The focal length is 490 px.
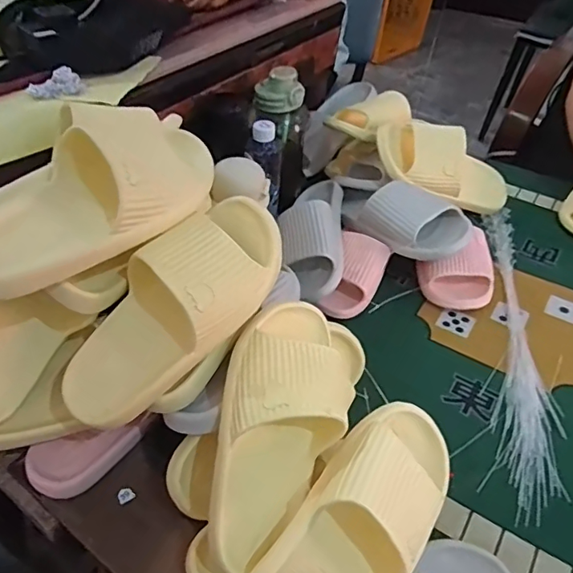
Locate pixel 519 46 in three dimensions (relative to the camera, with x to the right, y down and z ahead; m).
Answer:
(0.964, -0.999, 2.280)

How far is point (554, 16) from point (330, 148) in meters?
1.956

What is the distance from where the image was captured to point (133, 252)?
42.5 centimetres

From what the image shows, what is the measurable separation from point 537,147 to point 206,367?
1123 mm

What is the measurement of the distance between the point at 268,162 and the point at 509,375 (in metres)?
0.441

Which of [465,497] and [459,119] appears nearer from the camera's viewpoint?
[465,497]

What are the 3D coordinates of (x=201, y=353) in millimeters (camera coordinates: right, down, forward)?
(-77, 60, 427)

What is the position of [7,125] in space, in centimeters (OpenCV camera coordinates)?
(-30.5, -17.5, 52.4)

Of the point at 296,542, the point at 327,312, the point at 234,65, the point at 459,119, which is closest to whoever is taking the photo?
the point at 296,542

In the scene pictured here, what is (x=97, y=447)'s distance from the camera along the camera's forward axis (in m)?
0.491

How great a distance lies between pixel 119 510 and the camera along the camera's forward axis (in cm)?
47.2

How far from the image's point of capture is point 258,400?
1.355 ft

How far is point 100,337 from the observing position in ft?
1.434

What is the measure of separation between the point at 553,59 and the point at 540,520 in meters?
1.122

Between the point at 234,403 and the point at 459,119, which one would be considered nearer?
the point at 234,403

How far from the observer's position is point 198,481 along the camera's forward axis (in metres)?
0.450

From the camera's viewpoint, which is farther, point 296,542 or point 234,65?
point 234,65

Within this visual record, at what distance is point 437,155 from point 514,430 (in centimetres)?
43.5

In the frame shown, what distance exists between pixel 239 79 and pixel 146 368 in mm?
560

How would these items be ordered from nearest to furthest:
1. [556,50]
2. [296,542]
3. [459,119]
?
[296,542] → [556,50] → [459,119]

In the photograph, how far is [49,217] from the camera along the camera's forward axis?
0.407 meters

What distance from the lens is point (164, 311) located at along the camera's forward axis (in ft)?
1.363

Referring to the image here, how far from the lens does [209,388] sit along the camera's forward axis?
1.519 ft
